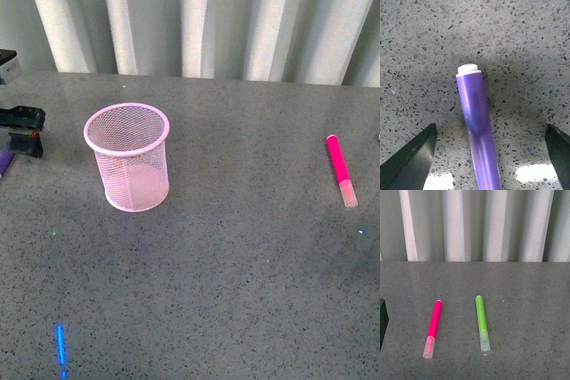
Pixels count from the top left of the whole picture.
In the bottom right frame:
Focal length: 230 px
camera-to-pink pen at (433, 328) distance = 43.3 centimetres
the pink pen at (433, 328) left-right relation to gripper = left
